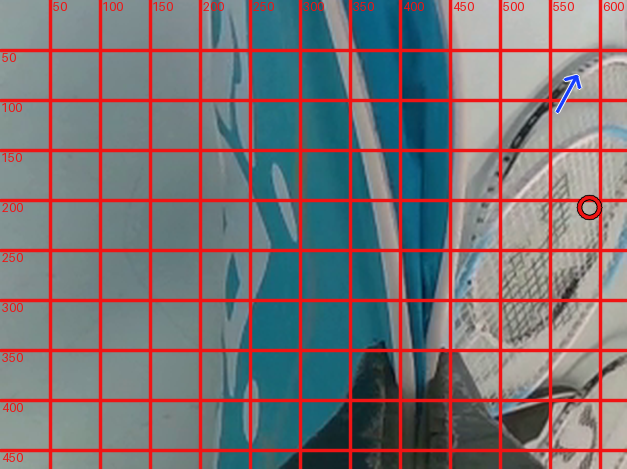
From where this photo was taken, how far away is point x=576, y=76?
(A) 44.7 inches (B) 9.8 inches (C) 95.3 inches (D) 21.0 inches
D

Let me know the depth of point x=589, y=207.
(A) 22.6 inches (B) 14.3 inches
A

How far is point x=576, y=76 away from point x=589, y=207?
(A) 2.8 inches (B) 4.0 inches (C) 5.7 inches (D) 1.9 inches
B

